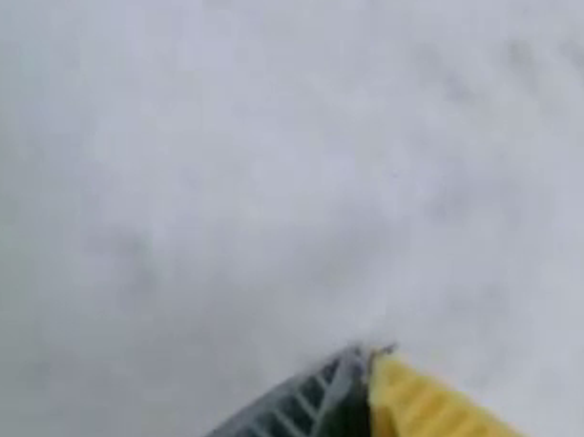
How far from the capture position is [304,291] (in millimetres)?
162

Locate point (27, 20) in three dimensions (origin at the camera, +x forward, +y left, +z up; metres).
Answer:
(0.168, 0.048, 0.037)

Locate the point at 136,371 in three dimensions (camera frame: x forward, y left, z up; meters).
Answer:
(0.166, 0.028, -0.028)

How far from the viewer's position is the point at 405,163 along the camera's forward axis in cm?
15.8

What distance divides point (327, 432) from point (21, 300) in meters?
0.080

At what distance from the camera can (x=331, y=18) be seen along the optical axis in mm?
159

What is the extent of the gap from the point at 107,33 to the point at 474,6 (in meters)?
0.068

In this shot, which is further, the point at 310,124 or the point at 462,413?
the point at 310,124

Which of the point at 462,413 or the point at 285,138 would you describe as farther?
the point at 285,138

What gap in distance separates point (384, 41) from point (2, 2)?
71mm

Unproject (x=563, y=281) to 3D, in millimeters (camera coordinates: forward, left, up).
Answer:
(151, -48, -11)

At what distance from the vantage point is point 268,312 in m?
0.163

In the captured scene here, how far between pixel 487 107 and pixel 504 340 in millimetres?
42

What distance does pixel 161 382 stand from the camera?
0.542 ft

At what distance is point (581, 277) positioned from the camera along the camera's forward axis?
0.150m

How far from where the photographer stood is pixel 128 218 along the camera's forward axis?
166 millimetres

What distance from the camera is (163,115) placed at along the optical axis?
16.4 cm

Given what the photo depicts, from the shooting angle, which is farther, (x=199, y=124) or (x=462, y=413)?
(x=199, y=124)

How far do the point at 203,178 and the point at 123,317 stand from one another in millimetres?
30

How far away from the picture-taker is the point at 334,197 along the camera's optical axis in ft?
0.527

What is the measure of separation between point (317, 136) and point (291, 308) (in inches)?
1.27
